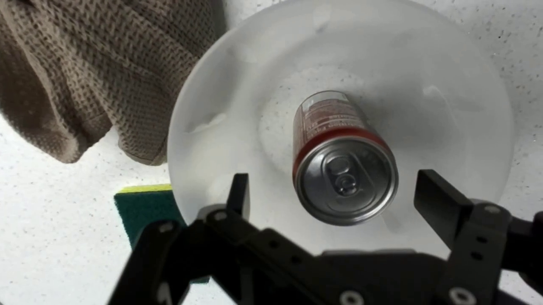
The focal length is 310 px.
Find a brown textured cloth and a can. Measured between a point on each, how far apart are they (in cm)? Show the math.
Brown textured cloth: at (100, 55), depth ≈ 17.8 cm
Can: at (344, 164), depth ≈ 15.7 cm
Gap across the image ≈ 14.8 cm
Depth gap = 17.8 - 15.7 = 2.1 cm
Straight-line distance = sqrt(gap across the image^2 + depth gap^2) = sqrt(14.8^2 + 2.1^2) = 14.9 cm
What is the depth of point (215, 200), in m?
0.226
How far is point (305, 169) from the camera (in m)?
0.159
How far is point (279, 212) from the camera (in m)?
0.269
